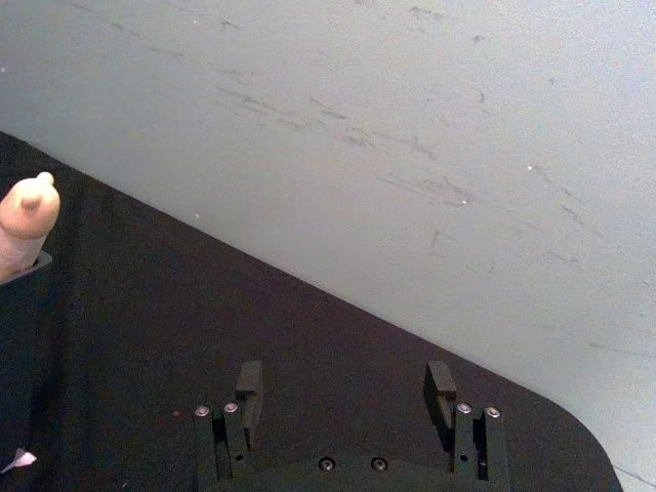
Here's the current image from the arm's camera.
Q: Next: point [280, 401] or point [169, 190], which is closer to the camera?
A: point [280, 401]
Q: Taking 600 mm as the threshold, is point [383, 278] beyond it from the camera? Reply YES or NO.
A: NO
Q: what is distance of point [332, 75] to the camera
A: about 376 mm
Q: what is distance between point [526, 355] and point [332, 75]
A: about 347 mm
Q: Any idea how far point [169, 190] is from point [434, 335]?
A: about 344 mm
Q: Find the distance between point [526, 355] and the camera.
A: about 425 mm
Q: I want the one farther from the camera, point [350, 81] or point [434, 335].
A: point [434, 335]
